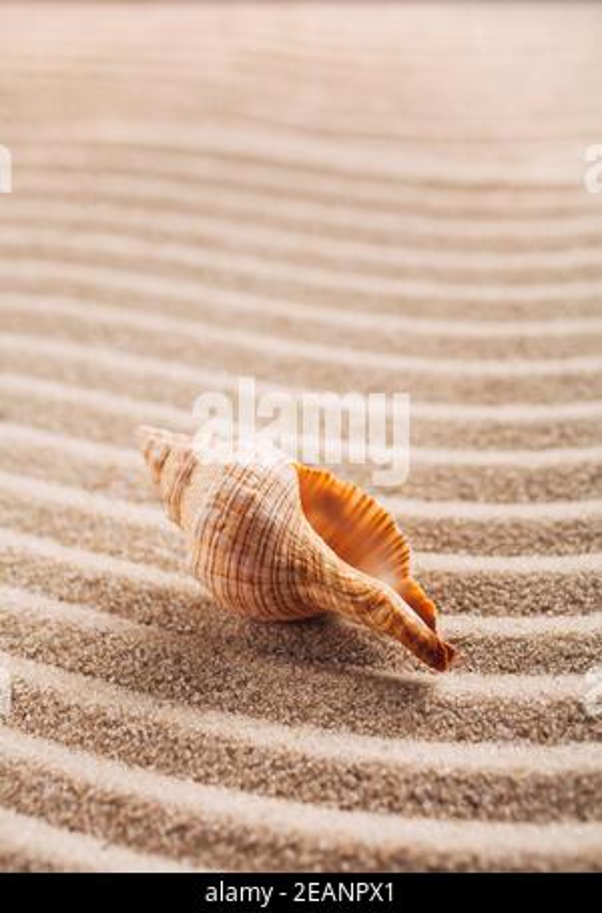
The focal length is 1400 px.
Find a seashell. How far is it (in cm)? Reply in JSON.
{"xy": [291, 540], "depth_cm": 32.1}
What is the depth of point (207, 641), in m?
0.338
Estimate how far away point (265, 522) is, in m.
0.319
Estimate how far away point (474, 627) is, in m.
0.338
